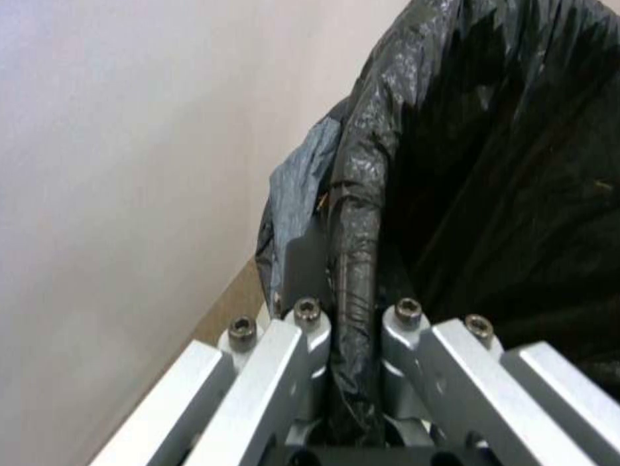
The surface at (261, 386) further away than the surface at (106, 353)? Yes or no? no
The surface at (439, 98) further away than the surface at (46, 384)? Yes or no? no
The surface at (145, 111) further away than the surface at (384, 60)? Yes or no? yes
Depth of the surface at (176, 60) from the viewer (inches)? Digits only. 12.7
